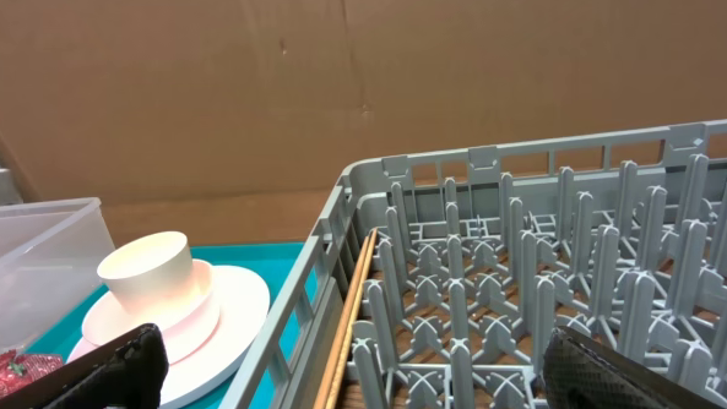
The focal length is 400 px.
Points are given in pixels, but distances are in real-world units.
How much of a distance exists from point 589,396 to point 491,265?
1.045 ft

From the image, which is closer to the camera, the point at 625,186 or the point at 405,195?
the point at 625,186

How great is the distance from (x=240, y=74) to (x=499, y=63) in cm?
38.5

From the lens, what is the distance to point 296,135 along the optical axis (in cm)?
64.6

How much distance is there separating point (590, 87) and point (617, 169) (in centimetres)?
16.6

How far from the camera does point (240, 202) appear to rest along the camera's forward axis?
69.1 centimetres

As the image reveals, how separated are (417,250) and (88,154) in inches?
27.78

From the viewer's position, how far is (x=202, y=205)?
71.3 centimetres

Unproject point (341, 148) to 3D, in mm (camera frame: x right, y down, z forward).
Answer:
(-36, -90, 639)

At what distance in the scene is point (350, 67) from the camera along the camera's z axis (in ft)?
1.90

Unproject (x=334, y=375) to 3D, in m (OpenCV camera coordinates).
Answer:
(-0.022, 0.125, 0.290)

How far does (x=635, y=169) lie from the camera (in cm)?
36.9

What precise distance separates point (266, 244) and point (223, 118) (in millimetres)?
279

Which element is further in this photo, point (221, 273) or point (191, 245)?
point (191, 245)

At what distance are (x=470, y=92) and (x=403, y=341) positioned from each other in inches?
14.69

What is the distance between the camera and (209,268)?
0.39 meters

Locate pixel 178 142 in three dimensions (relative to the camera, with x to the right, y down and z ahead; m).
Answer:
(-0.334, -0.112, 0.704)

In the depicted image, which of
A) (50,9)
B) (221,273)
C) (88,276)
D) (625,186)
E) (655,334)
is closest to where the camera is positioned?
(655,334)

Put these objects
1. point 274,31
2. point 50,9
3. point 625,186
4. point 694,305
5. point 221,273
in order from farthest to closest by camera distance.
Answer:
1. point 50,9
2. point 274,31
3. point 221,273
4. point 625,186
5. point 694,305

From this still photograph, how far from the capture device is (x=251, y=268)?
47.6cm

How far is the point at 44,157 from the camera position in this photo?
0.81 metres

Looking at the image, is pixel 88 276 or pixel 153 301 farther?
pixel 88 276

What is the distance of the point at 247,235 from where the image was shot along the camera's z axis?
0.57 m
